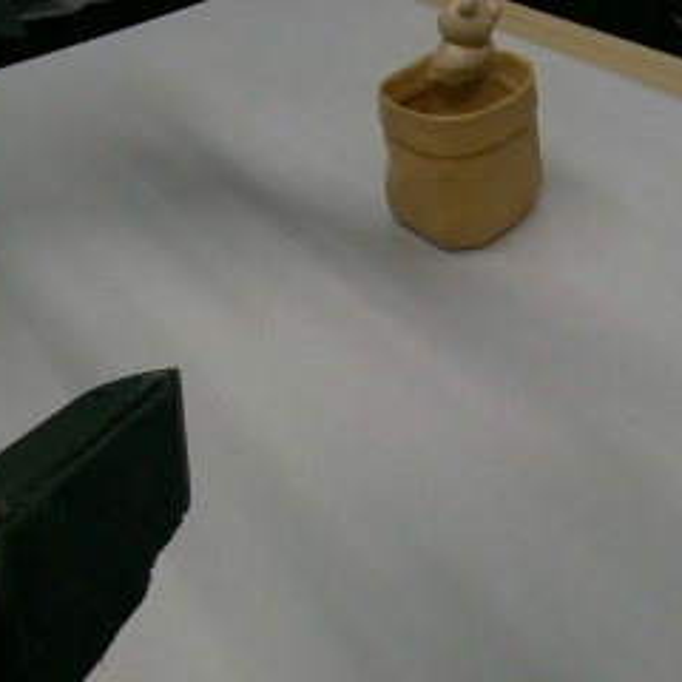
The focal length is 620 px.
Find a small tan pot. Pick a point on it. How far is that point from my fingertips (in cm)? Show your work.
Where the fingertips would meet: pixel (474, 376), depth: about 11.2 cm
Small tan pot: pixel (461, 132), depth: about 27.2 cm
Ahead = object depth - fingertip depth = 27.2 - 11.2 = 16.0 cm
Right of the fingertips: about 0.7 cm
Down from the fingertips: about -9.8 cm
Straight-line distance = sqrt(ahead^2 + right^2 + down^2) = sqrt(16.0^2 + 0.7^2 + (-9.8)^2) = 18.8 cm
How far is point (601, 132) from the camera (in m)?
0.397
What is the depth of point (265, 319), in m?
0.301
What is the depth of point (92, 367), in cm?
28.8
